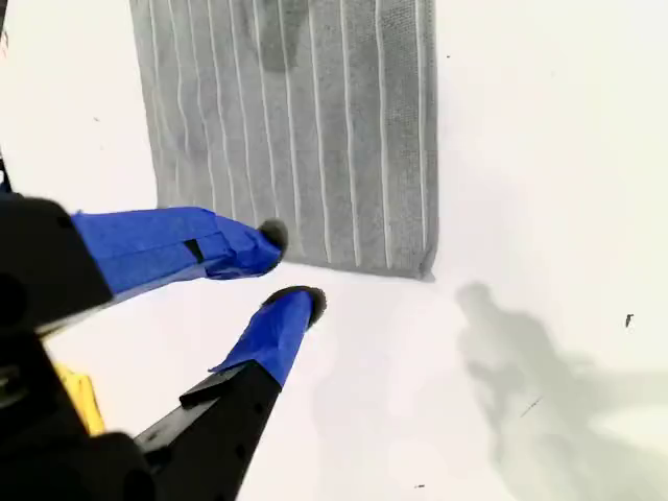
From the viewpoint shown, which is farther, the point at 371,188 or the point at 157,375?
the point at 157,375

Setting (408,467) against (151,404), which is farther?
(151,404)

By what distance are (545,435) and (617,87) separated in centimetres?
16.3

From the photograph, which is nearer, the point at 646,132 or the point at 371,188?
the point at 646,132

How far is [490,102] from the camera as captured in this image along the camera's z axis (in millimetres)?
225

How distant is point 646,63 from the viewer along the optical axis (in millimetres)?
184

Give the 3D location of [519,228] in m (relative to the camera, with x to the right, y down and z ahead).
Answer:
(0.087, -0.010, 0.226)

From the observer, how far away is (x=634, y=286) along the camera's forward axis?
198 millimetres

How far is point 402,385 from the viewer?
0.940ft

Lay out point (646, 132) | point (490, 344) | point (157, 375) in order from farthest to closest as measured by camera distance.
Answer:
point (157, 375) → point (490, 344) → point (646, 132)

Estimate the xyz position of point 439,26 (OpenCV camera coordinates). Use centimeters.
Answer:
(5.1, -11.1, 23.6)

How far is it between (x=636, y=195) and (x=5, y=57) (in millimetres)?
810

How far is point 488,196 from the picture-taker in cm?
23.3

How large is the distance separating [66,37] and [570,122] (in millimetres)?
547

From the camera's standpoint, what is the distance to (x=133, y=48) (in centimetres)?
43.7

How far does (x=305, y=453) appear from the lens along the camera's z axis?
0.358 metres

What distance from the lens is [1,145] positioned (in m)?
0.751

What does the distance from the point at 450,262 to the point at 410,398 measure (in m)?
0.090

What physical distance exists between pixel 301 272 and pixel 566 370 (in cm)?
17.4

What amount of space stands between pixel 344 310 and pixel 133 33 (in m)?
0.329

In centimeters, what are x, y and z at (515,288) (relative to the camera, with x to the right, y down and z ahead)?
(8.7, 1.9, 23.2)

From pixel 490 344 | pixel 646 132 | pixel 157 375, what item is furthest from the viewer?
pixel 157 375

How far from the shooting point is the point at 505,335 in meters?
0.239
